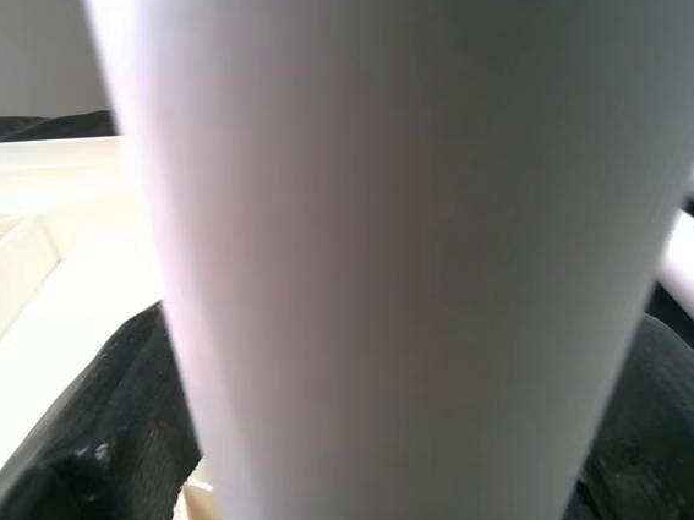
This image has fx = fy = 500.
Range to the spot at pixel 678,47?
0.045 m
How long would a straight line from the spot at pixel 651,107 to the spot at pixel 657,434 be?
0.042 m
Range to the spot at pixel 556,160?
0.044 m
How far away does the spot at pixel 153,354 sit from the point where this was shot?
0.066 m
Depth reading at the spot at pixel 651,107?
0.047 m
